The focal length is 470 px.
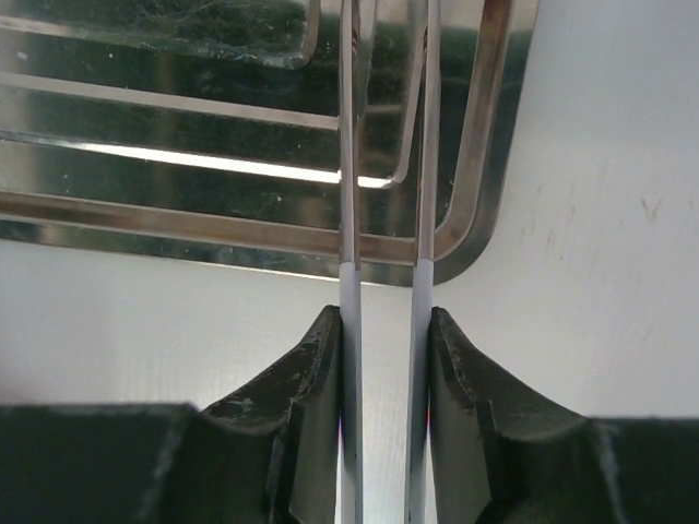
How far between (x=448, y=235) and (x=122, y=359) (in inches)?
6.52

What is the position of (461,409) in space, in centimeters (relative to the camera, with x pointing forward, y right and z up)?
(7.3, 1.8, -2.4)

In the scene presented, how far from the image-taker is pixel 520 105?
195mm

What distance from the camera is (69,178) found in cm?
21.2

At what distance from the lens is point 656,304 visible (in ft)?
0.71

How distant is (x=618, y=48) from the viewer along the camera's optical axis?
0.19 meters

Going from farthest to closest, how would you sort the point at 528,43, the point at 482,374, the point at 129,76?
the point at 129,76 → the point at 528,43 → the point at 482,374

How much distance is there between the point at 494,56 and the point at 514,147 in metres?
0.04

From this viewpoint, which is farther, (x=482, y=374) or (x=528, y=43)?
(x=528, y=43)

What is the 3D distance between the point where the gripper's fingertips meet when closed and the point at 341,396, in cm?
4.3

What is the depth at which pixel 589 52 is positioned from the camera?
18.8cm

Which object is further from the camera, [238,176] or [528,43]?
[238,176]

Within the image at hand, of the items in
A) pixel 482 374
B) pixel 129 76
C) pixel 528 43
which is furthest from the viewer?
pixel 129 76

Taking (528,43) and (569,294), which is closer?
(528,43)

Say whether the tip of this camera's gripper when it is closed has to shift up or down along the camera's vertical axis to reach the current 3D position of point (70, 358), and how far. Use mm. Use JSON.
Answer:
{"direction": "down", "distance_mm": 29}

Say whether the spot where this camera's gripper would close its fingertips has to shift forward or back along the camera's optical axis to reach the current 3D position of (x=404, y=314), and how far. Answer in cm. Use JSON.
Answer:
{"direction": "forward", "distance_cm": 7.4}

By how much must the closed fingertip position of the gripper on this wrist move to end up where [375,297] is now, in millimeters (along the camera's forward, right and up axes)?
(72, 0, 0)

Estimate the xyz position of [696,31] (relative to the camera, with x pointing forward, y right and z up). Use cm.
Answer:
(18.3, 14.6, 9.8)

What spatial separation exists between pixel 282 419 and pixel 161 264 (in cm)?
17.4

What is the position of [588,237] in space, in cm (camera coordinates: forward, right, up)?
(20.8, 11.1, 1.1)

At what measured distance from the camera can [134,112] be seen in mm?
204

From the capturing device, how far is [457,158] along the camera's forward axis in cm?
19.9

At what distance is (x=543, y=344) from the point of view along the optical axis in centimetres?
22.3

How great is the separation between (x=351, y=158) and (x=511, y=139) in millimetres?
68

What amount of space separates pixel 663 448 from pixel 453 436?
5.1 centimetres

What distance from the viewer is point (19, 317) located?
0.23 m

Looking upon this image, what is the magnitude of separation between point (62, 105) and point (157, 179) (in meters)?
0.05
